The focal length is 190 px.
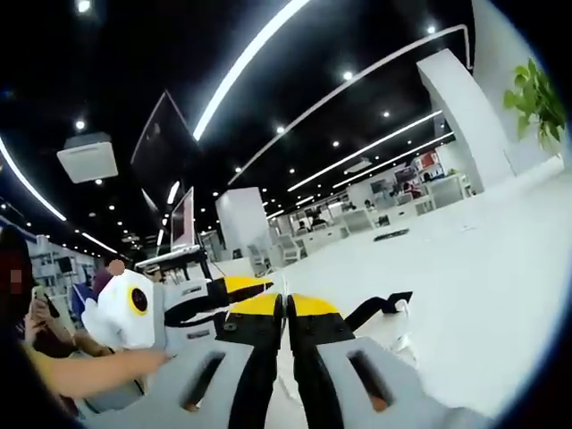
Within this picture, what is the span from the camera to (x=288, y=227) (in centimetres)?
507.3

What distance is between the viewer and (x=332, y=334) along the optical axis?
0.213 ft

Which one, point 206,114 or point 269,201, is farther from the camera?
point 269,201

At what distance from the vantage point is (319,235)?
2.991m

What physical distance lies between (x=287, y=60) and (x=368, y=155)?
3.665m

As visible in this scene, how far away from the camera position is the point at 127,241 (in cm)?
441.8

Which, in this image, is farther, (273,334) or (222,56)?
(222,56)

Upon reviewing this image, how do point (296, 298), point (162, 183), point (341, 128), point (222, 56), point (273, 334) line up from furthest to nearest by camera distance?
point (341, 128)
point (222, 56)
point (162, 183)
point (296, 298)
point (273, 334)

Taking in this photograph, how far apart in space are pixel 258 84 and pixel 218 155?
1818 mm

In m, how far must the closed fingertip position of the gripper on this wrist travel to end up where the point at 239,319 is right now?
0.060

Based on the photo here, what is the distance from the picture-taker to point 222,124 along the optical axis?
2.757m

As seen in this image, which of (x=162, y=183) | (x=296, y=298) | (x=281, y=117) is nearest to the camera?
(x=296, y=298)

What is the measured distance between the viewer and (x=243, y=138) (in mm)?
3289

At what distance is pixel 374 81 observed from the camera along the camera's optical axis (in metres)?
2.271

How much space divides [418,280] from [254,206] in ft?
15.884

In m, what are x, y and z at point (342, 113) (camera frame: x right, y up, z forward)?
(1.116, 1.895, 3.149)

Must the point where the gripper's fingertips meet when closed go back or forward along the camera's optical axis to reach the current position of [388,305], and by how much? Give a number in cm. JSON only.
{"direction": "forward", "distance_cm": 5.1}

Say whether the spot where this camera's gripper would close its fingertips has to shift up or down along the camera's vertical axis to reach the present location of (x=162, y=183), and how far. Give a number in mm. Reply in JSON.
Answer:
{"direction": "up", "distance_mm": 207}

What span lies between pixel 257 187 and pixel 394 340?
17.168 ft

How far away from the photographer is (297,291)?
418 mm

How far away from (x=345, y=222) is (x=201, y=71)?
8.951 ft

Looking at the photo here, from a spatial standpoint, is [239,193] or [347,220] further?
[239,193]

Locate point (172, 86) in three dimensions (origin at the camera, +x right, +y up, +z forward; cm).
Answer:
(-131.2, 149.1, 156.1)

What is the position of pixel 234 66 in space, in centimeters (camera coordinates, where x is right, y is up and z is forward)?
(-50.2, 147.4, 143.5)

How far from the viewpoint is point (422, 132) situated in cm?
362.3

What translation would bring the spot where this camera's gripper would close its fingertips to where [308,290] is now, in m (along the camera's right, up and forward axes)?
(0.044, -0.121, 0.271)

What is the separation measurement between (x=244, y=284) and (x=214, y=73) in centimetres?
236.8
